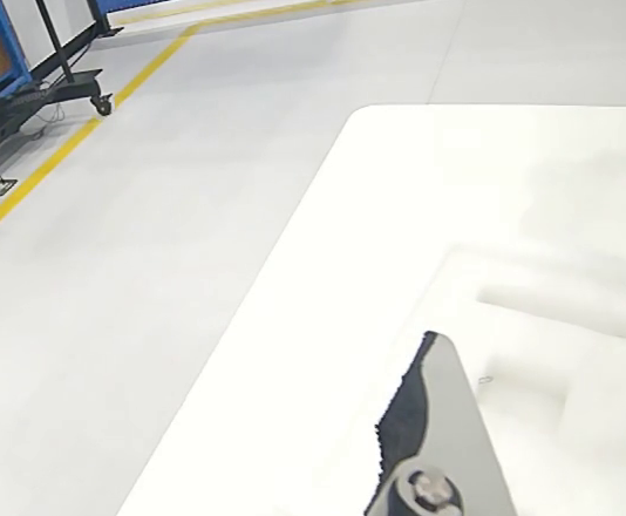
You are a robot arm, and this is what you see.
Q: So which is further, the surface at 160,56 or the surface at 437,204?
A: the surface at 160,56
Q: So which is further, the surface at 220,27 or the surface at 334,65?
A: the surface at 220,27
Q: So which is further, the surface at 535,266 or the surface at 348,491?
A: the surface at 535,266
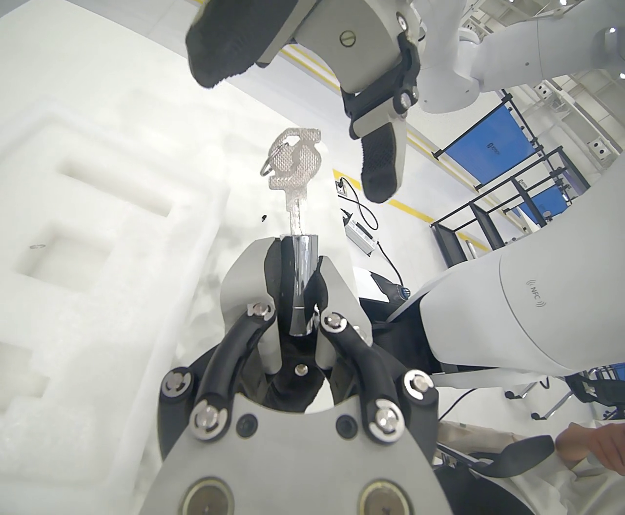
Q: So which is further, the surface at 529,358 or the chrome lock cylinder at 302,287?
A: the surface at 529,358
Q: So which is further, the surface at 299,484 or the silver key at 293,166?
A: the silver key at 293,166
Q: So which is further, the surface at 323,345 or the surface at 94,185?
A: the surface at 94,185
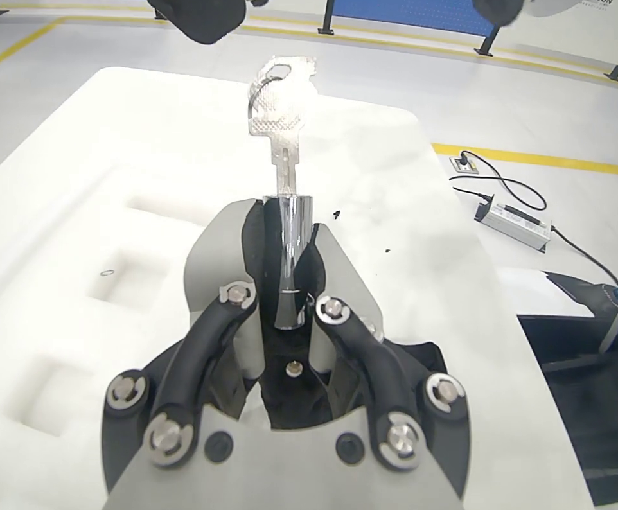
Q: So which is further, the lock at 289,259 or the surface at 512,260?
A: the surface at 512,260
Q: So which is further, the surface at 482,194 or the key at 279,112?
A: the surface at 482,194
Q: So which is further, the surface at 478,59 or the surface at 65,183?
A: the surface at 478,59
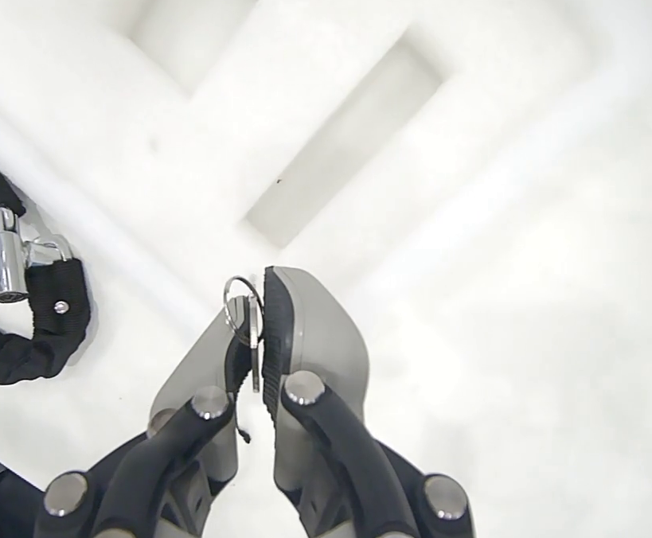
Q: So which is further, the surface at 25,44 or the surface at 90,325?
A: the surface at 90,325
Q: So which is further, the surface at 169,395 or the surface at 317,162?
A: the surface at 317,162
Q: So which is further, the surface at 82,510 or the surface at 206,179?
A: the surface at 206,179
